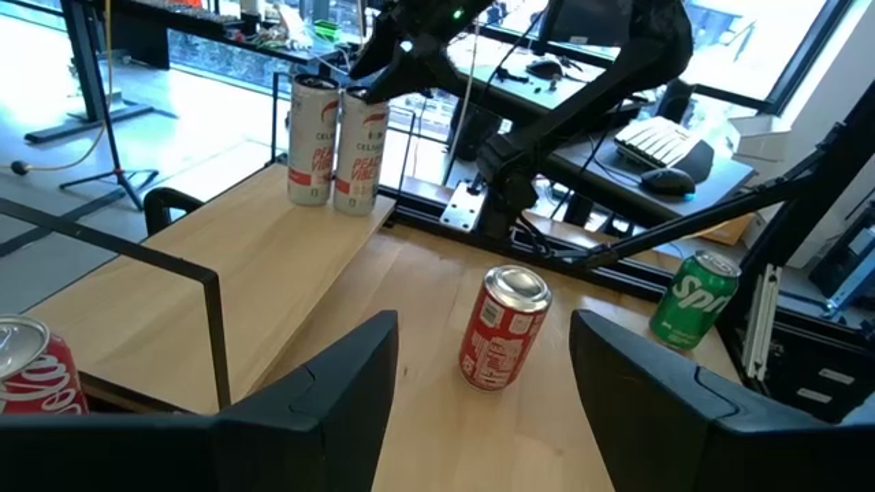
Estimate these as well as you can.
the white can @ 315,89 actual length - 0.161 meters
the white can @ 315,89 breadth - 0.053 meters
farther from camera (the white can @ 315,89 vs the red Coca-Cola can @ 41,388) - The white can
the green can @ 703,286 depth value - 0.522 meters
